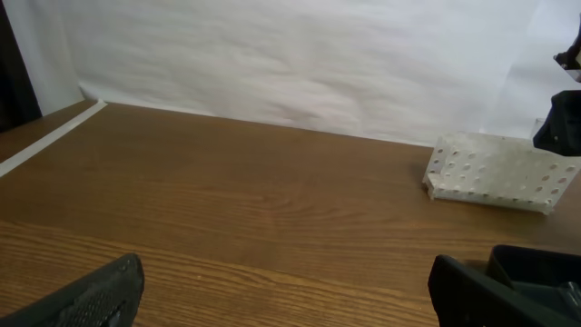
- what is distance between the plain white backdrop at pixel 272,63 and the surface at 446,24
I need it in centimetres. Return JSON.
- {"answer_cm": 31.5}
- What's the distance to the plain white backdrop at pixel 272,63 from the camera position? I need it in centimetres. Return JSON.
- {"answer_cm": 58.1}
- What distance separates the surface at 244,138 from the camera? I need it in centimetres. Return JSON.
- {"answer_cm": 58.0}
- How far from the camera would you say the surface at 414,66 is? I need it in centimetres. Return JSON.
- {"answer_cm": 54.4}
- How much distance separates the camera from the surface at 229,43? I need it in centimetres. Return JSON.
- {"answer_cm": 57.6}
